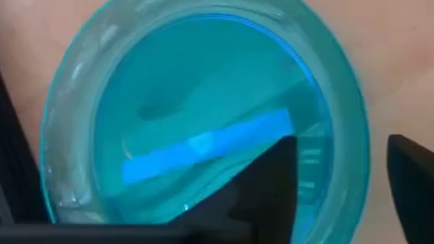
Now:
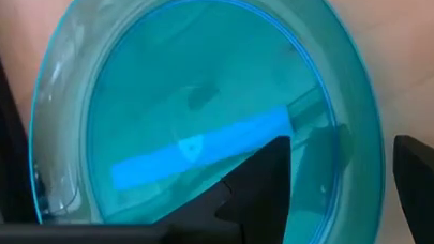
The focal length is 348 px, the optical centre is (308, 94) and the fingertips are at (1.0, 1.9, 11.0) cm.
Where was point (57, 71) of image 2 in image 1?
[77, 70]
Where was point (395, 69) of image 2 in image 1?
[376, 78]
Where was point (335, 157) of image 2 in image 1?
[328, 152]
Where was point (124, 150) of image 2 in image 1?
[133, 146]
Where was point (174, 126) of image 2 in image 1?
[181, 123]
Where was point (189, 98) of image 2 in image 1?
[194, 98]
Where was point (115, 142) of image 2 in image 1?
[123, 139]
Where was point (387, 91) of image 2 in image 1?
[370, 96]
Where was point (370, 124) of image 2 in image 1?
[359, 123]
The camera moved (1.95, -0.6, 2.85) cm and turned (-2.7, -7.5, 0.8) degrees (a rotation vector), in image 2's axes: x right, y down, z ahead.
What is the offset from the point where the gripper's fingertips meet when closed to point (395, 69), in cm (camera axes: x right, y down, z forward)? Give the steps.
In image 1: (376, 78)
Lens distortion: small
Corrected for the turn = (376, 78) rotated by (2.7, 7.5, -0.8) degrees = (425, 59)
Disparity in x = 425 − 395 = 30 px
Pixels from centre = 425 − 308 = 117 px
Depth = (focal length × move right − pixels from centre × move ahead) ÷ disparity = (348 × 1.95 − 117 × 2.85) ÷ 30 = (678.6 − 333.45) ÷ 30 = 345.15 ÷ 30 = 11.5 cm
Right of the camera = (x − centre x) × depth ÷ focal length = (395 − 308) × 11.5 ÷ 348 = 2.9 cm
Down from the camera = (y − centre y) × depth ÷ focal length = (69 − 94) × 11.5 ÷ 348 = -0.8 cm
Offset = (right, down, depth) − fingertips = (2.9, -0.8, 11.5) − (1.0, 1.9, 11.0) = (1.9, -2.7, 0.5) cm
Would the fingertips close on that exact spot? no
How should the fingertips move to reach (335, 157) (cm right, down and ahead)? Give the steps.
In image 1: (328, 152)
Lens distortion: small
Corrected for the turn = (328, 152) rotated by (2.7, 7.5, -0.8) degrees = (375, 135)
Disparity in x = 375 − 335 = 40 px
Pixels from centre = 375 − 308 = 67 px
Depth = (focal length × move right − pixels from centre × move ahead) ÷ disparity = (348 × 1.95 − 67 × 2.85) ÷ 40 = (678.6 − 190.95) ÷ 40 = 487.65 ÷ 40 = 12.2 cm
Right of the camera = (x − centre x) × depth ÷ focal length = (335 − 308) × 12.2 ÷ 348 = 0.9 cm
Down from the camera = (y − centre y) × depth ÷ focal length = (157 − 94) × 12.2 ÷ 348 = 2.2 cm
Offset = (right, down, depth) − fingertips = (0.9, 2.2, 12.2) − (1.0, 1.9, 11.0) = (-0.1, 0.3, 1.2) cm
Would the fingertips close on that exact spot? maybe
